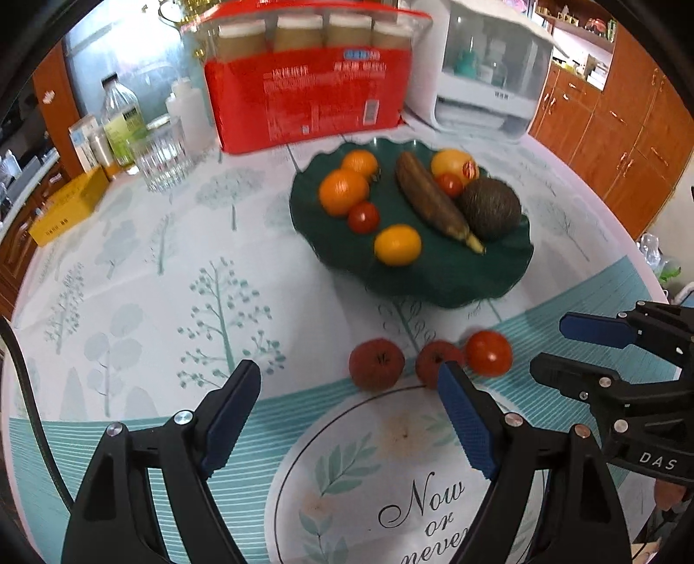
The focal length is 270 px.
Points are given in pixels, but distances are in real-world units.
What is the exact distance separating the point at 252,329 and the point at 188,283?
0.259 ft

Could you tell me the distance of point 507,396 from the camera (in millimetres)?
160

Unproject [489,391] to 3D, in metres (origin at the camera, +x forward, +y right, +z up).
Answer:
(0.163, 0.104, -0.070)

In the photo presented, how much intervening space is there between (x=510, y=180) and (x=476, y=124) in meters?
0.16

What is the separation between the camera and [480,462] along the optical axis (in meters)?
0.06

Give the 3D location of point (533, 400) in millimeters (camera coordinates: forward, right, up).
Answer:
(157, 145, -82)

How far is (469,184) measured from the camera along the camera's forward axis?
21.2cm

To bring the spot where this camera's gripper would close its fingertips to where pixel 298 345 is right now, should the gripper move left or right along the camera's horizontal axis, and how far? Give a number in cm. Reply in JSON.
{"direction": "left", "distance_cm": 3.2}

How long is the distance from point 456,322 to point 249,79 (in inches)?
13.02

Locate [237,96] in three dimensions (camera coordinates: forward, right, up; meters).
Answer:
(0.231, -0.128, 0.233)

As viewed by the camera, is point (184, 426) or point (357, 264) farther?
point (357, 264)

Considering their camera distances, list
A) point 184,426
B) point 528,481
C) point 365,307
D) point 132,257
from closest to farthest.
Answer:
point 528,481 → point 184,426 → point 365,307 → point 132,257

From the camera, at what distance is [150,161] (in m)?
0.25

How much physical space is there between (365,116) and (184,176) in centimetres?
27.2

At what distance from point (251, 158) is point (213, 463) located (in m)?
0.35

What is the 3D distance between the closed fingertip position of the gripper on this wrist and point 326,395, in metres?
0.04

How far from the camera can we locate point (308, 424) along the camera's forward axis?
151 millimetres

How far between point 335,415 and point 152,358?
0.15 meters

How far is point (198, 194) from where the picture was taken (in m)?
0.27

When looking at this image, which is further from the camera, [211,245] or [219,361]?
[211,245]

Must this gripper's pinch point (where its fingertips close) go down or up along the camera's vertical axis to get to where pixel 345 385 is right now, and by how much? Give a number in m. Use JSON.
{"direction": "down", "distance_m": 0.024}

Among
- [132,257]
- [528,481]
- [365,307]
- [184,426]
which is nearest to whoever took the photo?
[528,481]

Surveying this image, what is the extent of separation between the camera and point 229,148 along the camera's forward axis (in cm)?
30.6

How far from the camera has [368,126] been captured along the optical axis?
0.35 m

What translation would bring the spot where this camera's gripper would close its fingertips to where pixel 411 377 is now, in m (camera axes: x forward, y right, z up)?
(0.039, 0.045, -0.021)

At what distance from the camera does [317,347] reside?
7.06 inches
